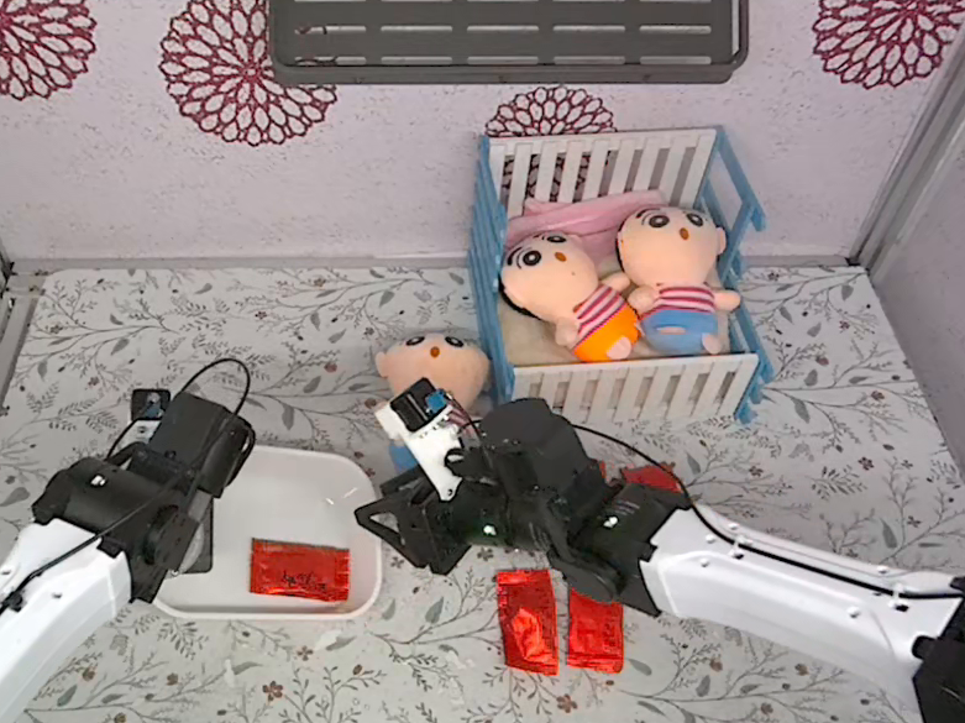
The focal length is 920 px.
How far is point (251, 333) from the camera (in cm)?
117.2
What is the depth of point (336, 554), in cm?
94.9
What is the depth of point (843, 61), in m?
1.073
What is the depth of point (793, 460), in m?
1.052
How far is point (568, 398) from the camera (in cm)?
103.6
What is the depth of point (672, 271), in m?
1.034
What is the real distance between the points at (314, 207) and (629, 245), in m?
0.416
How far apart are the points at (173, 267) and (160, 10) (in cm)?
35.7
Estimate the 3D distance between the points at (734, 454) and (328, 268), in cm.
56.4
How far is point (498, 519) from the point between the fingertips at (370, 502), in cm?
14.6
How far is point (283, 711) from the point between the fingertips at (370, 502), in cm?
22.7
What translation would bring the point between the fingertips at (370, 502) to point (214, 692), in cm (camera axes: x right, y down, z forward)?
-15.1, 19.2, 6.1
